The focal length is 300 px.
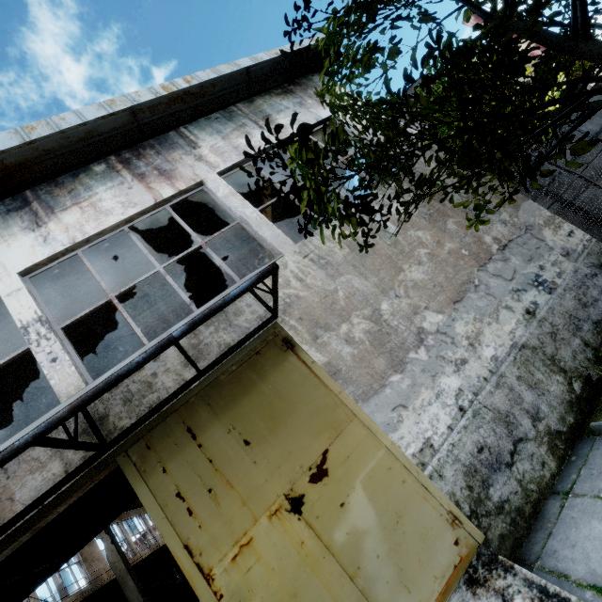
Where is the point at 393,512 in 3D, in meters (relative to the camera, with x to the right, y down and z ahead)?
(1.18, 2.69, 3.84)

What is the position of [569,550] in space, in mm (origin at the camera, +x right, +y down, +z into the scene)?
(2919, 2714, 3271)

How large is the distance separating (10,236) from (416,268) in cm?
755

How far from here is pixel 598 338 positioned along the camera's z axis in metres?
5.30

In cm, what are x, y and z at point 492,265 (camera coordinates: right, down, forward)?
(377, -69, 593)

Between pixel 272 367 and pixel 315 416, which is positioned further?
pixel 272 367

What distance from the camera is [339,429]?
14.0ft

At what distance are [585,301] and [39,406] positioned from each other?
632 inches

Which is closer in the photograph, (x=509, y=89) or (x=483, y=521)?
(x=483, y=521)

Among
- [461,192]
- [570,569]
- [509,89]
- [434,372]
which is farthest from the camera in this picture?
[509,89]

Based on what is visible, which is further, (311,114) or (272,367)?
(311,114)

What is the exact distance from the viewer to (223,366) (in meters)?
4.59

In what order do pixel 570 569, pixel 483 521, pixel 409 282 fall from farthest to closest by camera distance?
pixel 409 282
pixel 483 521
pixel 570 569

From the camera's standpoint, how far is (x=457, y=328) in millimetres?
5203

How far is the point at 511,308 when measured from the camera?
5480 millimetres

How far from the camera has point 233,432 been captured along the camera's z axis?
164 inches

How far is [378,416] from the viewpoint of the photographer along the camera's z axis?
4.42m

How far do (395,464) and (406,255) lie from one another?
3.69 meters

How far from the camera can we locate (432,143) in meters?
3.81

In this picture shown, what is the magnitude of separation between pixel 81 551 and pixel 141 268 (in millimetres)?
17665

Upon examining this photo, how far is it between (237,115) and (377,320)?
6473 millimetres

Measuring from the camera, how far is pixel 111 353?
11.7 m

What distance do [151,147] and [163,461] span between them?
6616 mm
